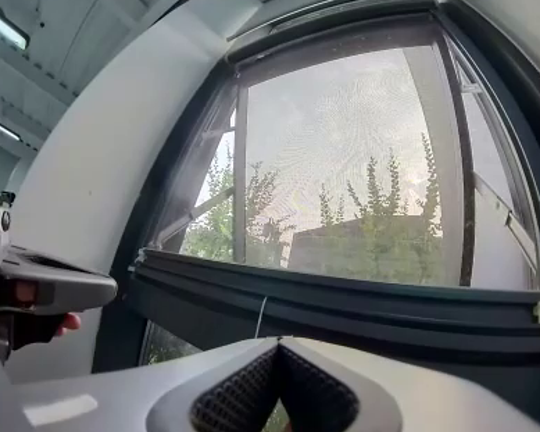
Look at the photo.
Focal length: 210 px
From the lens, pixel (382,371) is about 6.0 cm away.
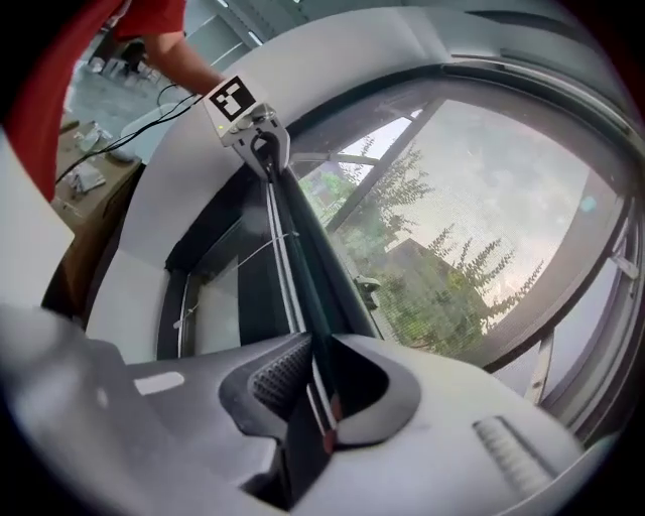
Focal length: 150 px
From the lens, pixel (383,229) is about 48.7 cm away.
